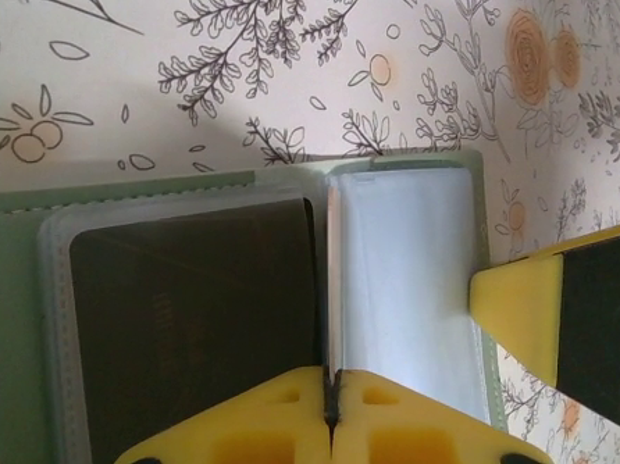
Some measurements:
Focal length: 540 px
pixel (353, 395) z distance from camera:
8.1cm
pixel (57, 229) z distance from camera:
8.6cm
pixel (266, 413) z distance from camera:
7.6cm
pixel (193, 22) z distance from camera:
11.1cm
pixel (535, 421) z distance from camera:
22.8cm
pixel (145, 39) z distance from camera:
10.4cm
